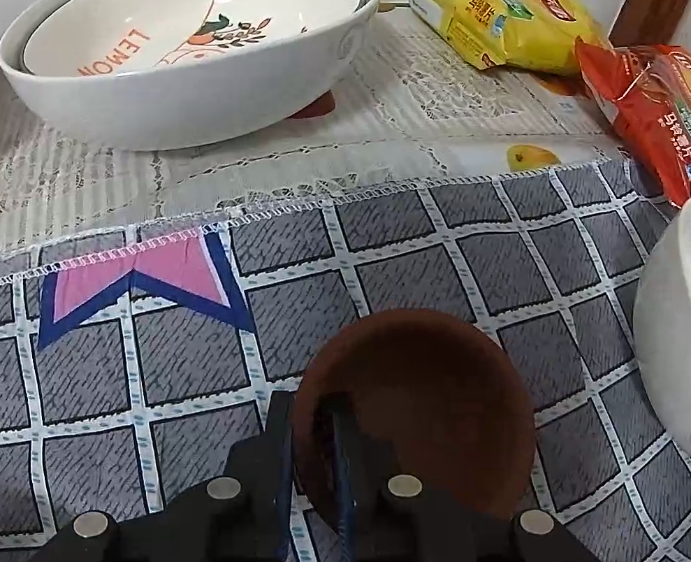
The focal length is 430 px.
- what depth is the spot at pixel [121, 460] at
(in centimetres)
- It's about 12 cm away.
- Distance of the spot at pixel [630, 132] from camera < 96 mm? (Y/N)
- N
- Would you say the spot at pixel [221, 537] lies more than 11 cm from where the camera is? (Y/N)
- N
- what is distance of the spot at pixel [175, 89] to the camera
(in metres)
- Estimated at 0.13 m.
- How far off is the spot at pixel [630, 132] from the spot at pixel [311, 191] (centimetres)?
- approx 20 cm
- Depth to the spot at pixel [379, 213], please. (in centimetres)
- The depth is 17 cm.
